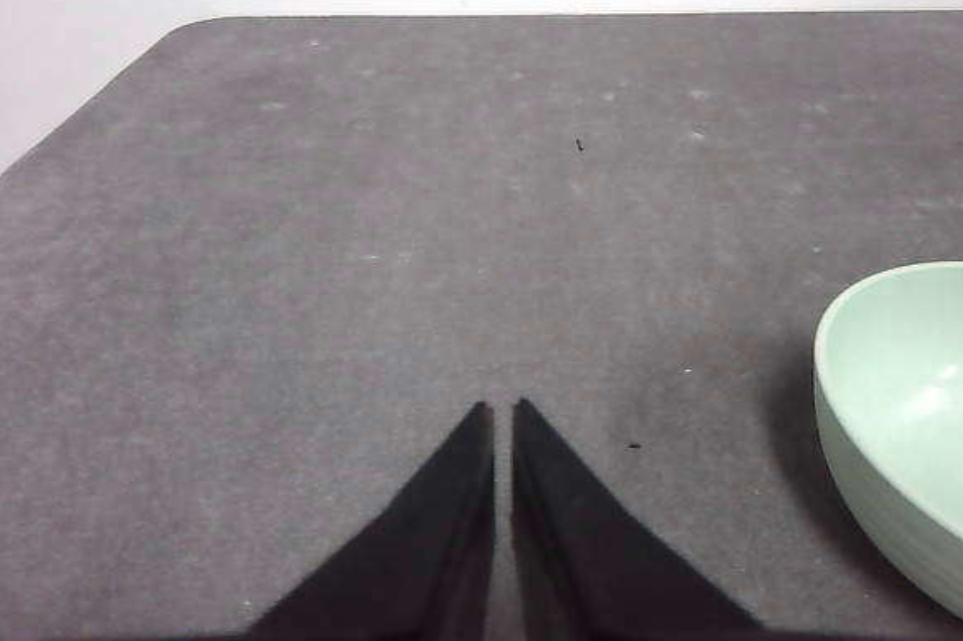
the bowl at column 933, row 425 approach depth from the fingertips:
12 centimeters
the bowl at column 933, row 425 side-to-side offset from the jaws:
15 centimeters to the right
